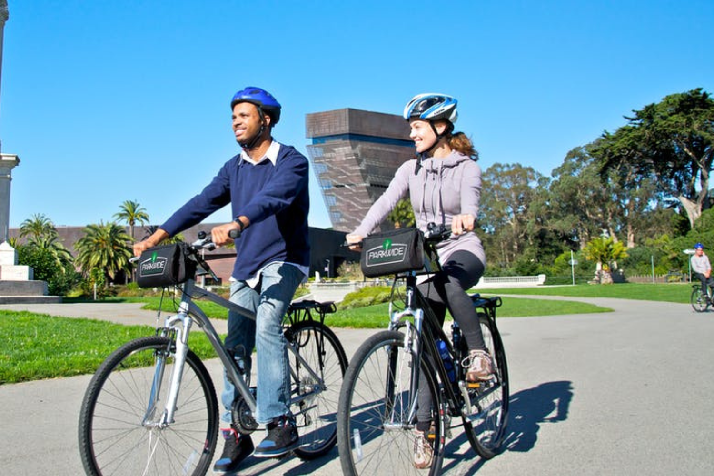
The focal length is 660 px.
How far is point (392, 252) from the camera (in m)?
3.031
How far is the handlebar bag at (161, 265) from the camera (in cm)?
299.4
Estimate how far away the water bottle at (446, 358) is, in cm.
342.2
